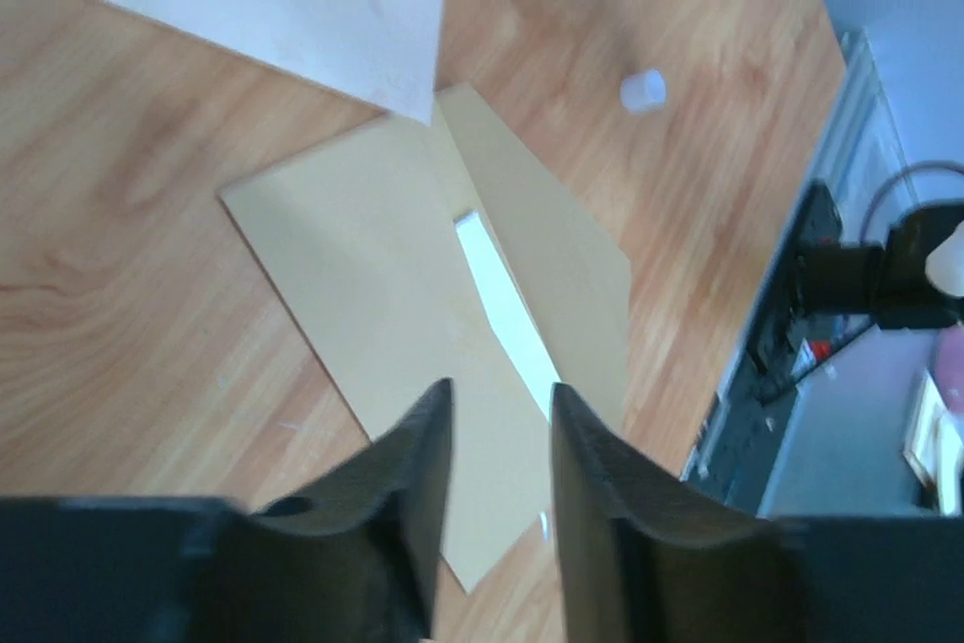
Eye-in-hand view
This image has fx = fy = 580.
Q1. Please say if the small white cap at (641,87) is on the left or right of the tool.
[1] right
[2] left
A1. 1

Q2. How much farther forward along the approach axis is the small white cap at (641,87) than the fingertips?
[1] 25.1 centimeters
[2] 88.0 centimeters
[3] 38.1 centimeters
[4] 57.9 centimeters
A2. 1

